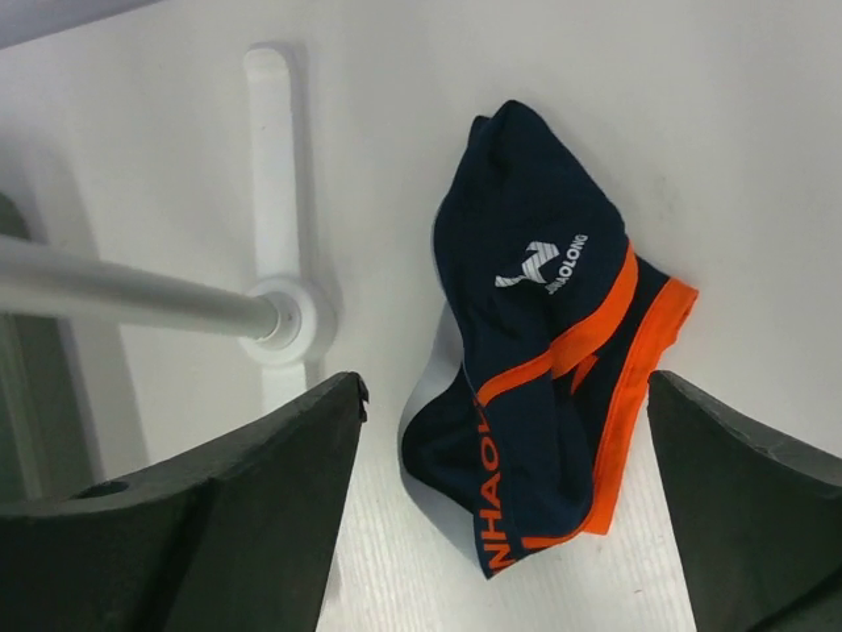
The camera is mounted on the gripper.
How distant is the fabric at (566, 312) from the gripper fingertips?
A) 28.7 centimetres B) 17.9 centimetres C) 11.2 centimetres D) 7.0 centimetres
B)
